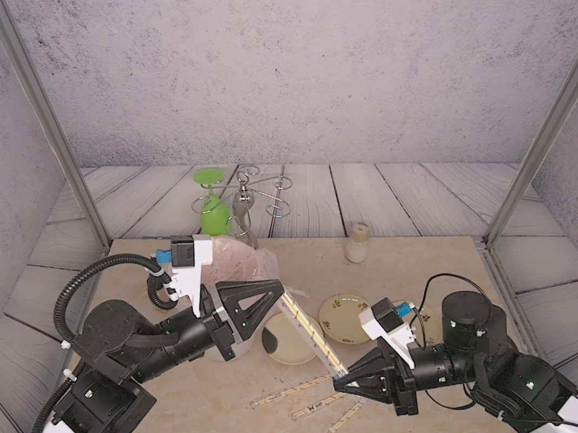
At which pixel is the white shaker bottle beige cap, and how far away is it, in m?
(357, 249), 1.166 m
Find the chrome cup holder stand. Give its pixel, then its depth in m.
(245, 190), 0.924 m
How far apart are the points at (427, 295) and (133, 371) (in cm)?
35.1
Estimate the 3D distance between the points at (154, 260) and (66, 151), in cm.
74.1
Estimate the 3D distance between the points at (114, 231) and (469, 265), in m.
1.07
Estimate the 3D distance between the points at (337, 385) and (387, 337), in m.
0.10
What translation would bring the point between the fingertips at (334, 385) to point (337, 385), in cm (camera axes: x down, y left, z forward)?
-0.1, -0.4, -0.5
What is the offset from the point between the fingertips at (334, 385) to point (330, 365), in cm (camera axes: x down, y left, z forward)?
-3.1, 0.7, -1.1
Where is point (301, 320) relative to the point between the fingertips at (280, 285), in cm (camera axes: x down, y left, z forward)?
4.5, -2.7, 1.6
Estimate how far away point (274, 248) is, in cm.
123.4
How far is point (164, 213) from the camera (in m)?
1.19
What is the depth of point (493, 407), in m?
0.48
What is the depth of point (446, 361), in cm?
52.9
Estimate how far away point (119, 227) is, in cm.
124.7
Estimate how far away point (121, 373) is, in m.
0.43
